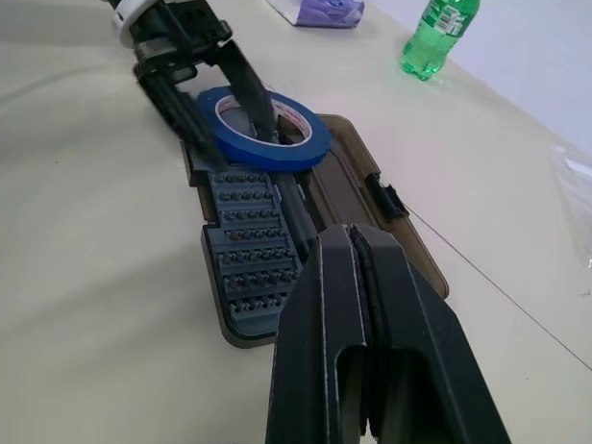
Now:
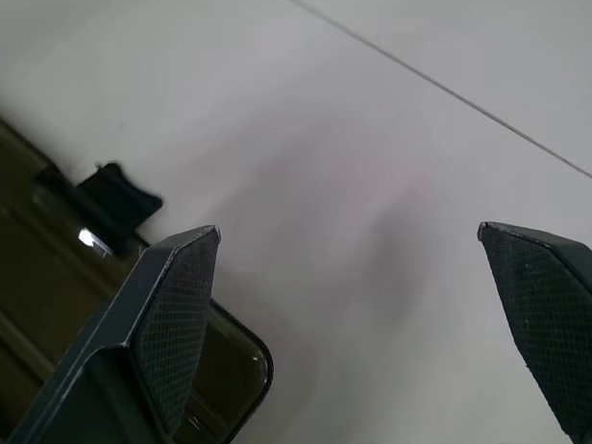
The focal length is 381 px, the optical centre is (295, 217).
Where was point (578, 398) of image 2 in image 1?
on the gripper
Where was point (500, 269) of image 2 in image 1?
on the gripper
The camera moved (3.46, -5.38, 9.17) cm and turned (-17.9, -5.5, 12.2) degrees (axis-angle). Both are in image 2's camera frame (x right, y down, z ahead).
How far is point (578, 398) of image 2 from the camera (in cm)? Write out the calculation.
In image 1: it moves with the camera, so can't triangulate
Depth ≈ 6.6 cm
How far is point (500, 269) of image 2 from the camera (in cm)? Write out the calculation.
In image 1: it moves with the camera, so can't triangulate
Depth ≈ 9.2 cm
